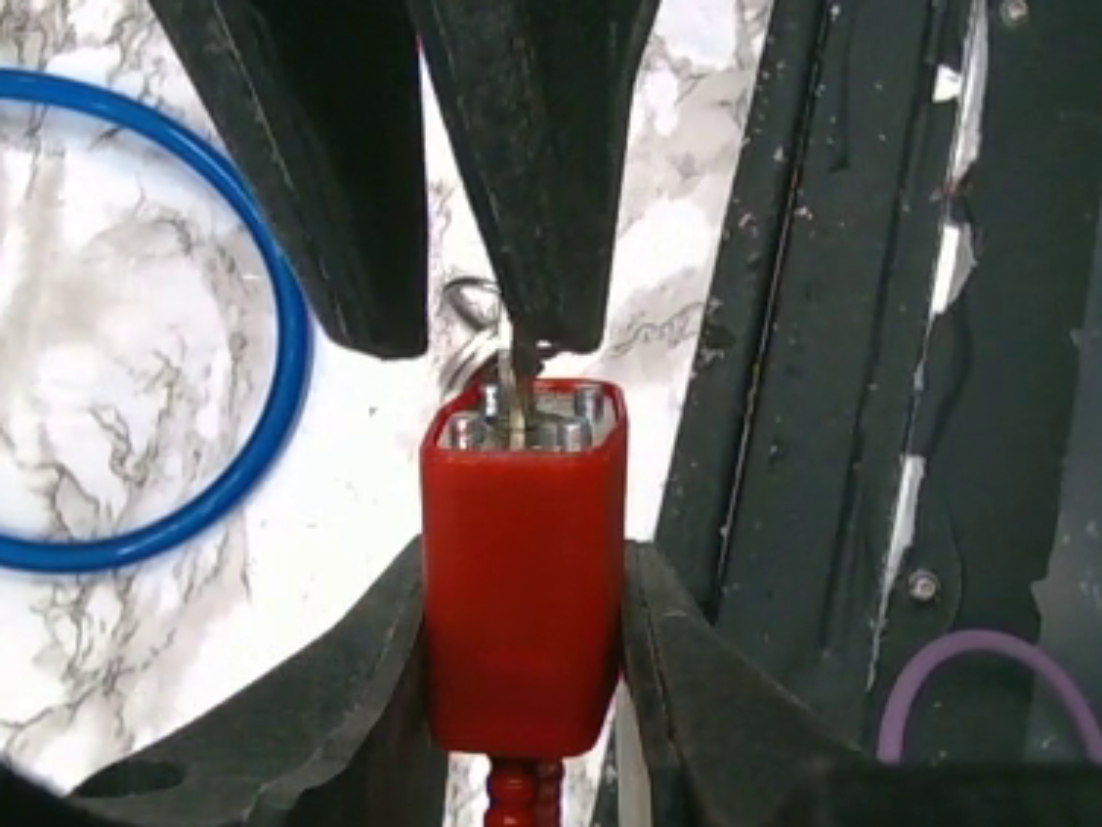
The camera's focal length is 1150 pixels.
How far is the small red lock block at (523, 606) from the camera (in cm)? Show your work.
Actual size ~ 3.0 cm
Edges: (523, 450), (523, 758)
Apparent size = 758 - 450 = 308 px
Depth = focal length * actual size / apparent size = 1150 * 3.0 / 308 = 11.2 cm
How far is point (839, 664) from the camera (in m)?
0.432
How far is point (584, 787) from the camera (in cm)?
42.2
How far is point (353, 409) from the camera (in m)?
0.437
